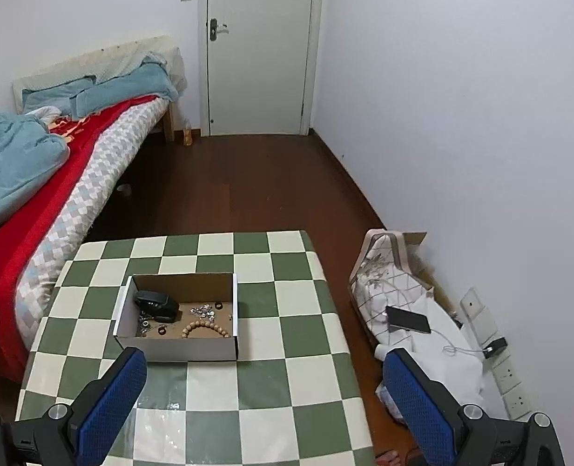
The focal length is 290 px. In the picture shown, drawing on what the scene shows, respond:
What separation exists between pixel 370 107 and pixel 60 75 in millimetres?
2296

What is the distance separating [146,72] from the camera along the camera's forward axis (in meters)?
1.638

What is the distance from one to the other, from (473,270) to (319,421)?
0.704 meters

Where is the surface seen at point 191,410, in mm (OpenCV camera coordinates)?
(-128, 240, 321)

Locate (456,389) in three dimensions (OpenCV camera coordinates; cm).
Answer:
(43.0, 36.4, 54.0)

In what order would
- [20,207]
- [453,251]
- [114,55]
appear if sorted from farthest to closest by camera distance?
1. [114,55]
2. [453,251]
3. [20,207]

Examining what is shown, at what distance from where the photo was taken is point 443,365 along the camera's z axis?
1.947 feet

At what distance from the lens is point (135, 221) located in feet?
4.320

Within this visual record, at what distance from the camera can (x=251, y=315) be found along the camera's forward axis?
0.462 meters

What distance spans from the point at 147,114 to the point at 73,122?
54.8 centimetres

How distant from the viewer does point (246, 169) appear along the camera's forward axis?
6.012 ft

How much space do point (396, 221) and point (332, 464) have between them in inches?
43.13

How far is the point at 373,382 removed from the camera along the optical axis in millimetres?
794

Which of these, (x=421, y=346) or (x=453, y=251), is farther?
(x=453, y=251)

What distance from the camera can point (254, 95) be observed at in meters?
2.143

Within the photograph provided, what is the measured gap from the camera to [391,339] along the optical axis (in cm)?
73.3

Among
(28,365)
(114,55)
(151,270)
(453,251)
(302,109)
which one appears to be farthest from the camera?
(302,109)

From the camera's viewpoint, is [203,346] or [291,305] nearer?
[203,346]

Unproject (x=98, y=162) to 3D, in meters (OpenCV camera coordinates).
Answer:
(-0.670, -0.280, 0.857)

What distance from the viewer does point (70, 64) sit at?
1496mm

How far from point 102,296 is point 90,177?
0.542m

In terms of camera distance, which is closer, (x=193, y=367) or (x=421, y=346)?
(x=193, y=367)

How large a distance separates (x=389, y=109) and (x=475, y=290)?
878mm
